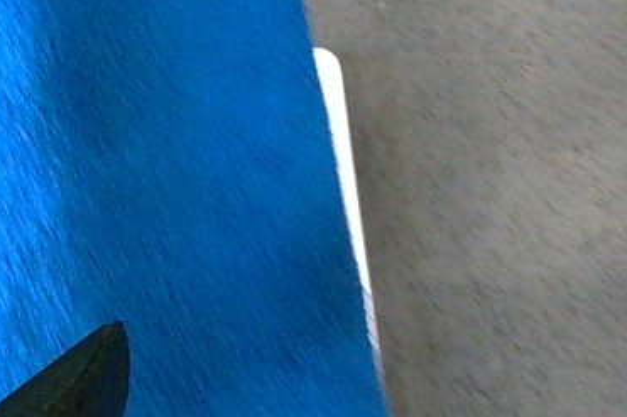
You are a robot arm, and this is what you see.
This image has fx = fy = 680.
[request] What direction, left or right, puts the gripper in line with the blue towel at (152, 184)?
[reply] left
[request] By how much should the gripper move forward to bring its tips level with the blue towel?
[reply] approx. 7 cm
